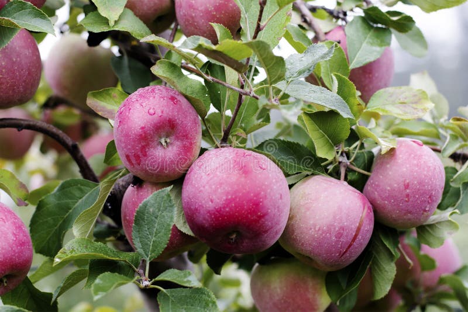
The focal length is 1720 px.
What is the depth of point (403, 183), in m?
1.258
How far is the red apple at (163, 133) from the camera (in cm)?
121.6
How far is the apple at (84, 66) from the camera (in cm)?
148.3
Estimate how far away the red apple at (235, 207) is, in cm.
120.3
